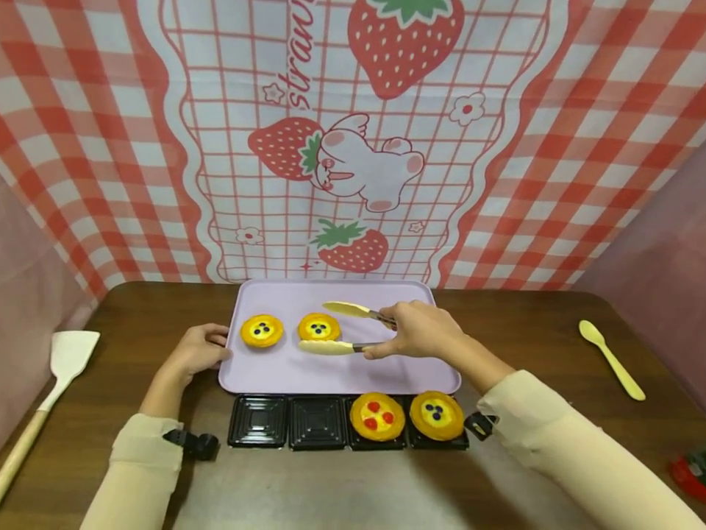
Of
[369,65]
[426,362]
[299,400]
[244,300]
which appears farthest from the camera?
[244,300]

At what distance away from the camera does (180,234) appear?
59.2cm

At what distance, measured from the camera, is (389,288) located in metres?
0.73

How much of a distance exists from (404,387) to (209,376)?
30.4cm

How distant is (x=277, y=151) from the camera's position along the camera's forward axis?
491 mm

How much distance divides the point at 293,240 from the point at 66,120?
37.1 centimetres

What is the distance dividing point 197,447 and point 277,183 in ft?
1.36

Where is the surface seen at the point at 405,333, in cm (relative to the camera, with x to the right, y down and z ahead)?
(6.7, 9.8, 47.3)

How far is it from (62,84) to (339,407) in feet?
1.96

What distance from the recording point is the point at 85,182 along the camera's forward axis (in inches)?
19.55

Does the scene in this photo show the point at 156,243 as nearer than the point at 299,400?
No

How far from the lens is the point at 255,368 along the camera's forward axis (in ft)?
1.83

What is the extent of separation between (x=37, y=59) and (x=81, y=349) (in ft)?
1.44

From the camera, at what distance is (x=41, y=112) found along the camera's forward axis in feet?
1.37

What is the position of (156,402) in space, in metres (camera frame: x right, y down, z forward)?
(-0.247, 0.193, 0.422)

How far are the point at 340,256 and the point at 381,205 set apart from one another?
0.14 m

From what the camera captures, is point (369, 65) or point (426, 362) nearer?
point (369, 65)

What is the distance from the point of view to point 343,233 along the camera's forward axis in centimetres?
62.2

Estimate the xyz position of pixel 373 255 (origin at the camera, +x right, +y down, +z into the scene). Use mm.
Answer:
(36, -20, 673)

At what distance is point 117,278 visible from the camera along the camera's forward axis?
657 millimetres

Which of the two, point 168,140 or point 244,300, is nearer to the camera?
point 168,140

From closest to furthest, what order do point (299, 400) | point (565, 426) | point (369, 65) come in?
point (565, 426) → point (369, 65) → point (299, 400)

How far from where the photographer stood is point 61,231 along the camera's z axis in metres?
0.50
